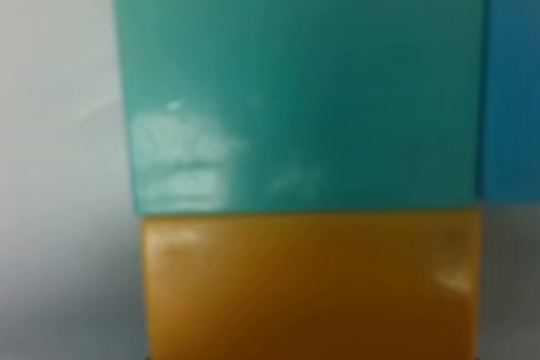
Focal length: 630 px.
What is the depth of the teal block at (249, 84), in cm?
7.9
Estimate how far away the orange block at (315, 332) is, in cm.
8.8
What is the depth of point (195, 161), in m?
0.083
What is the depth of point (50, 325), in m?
0.115
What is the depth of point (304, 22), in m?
0.079
